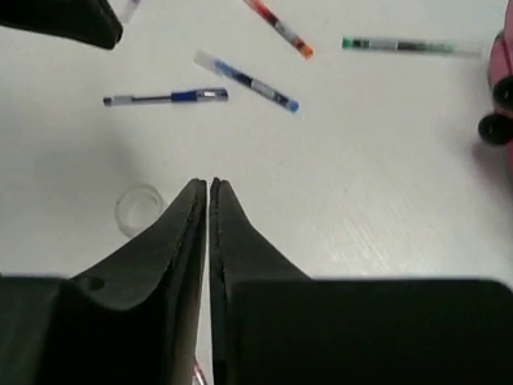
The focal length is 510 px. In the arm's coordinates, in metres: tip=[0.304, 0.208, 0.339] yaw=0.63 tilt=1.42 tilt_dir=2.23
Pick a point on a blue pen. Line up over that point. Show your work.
Blue pen: pixel (197, 95)
Where the gripper would land: (304, 348)
Offset right in the picture ~ -0.101 m
Offset up in the picture ~ 0.265 m
Picture right, in the arm's axes = (cos(yaw), sin(yaw)) = (cos(0.63), sin(0.63)) = (0.808, 0.589)
Picture up, in the arm's axes = (-sin(yaw), cos(yaw)) = (-0.589, 0.808)
Move = offset right * picture right + offset up * picture up = -0.101 * (0.808, 0.589) + 0.265 * (-0.589, 0.808) = (-0.238, 0.155) m
Goal = tip + move = (0.304, 0.208) + (-0.238, 0.155) = (0.066, 0.363) m
Length of the move = sqrt((-0.238)**2 + 0.155**2) = 0.284 m
Lined up already (within 0.02 m)? 0.284 >= 0.02, so no
